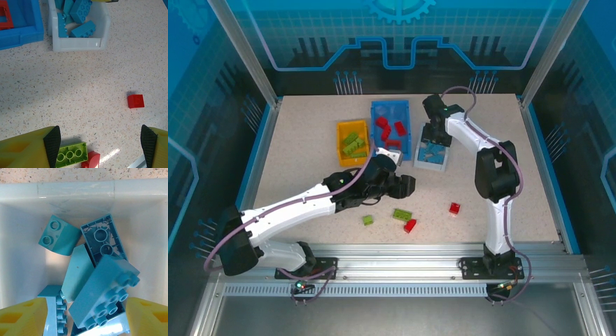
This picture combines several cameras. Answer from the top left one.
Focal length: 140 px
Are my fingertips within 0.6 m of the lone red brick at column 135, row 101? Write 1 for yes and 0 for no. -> 1
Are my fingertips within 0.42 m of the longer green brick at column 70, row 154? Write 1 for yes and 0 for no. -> 1
